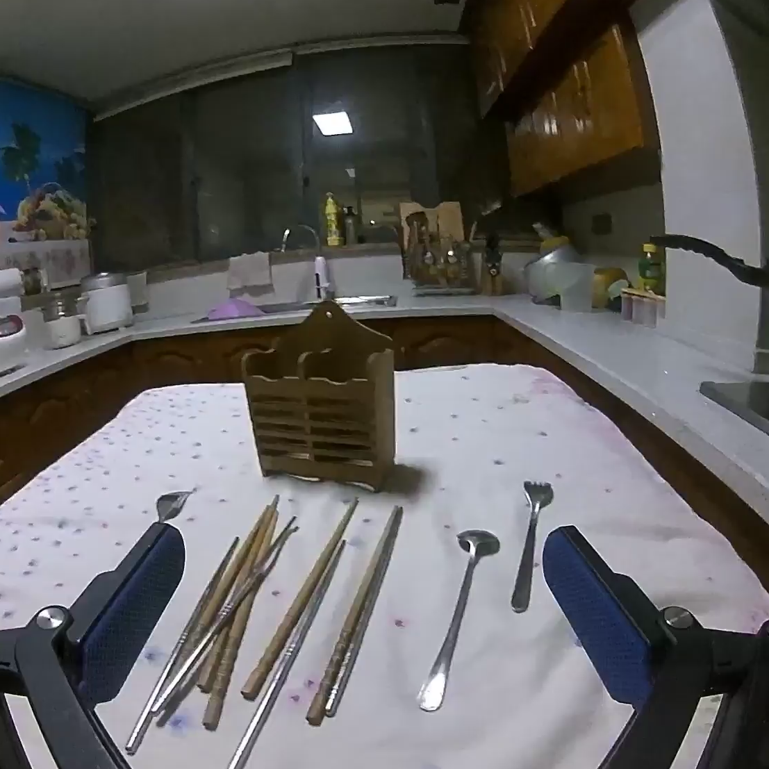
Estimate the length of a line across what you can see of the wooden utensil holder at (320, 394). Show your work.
Physical size ≈ 18.6 cm
Edge pixels: (317, 306), (319, 479)
Apparent size = √((319 − 317)² + (479 − 306)²) = 173 px
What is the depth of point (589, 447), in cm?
46.5
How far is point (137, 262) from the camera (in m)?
2.16
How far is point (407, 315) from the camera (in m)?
1.45
